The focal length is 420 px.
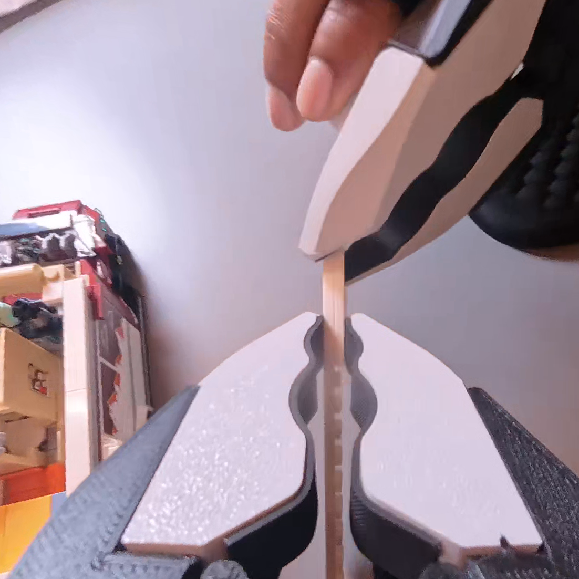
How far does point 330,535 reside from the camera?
0.418 ft

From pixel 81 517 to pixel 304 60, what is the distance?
0.414ft

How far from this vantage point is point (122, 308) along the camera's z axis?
222mm

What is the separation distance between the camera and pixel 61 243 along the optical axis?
223 mm

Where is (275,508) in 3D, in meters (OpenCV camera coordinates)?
(-0.002, 0.036, 0.065)

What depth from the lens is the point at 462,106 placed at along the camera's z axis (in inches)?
4.53

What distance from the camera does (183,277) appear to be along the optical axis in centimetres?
26.3

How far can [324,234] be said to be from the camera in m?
0.123

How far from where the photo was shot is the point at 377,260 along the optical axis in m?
0.141

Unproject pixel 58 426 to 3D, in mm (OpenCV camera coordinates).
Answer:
(-105, 65, 200)

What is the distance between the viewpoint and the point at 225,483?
0.070 metres

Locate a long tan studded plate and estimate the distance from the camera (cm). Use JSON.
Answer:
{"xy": [334, 416], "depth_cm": 13.2}

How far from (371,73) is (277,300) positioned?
6.13 inches

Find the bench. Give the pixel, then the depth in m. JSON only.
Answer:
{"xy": [158, 116], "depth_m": 0.327}
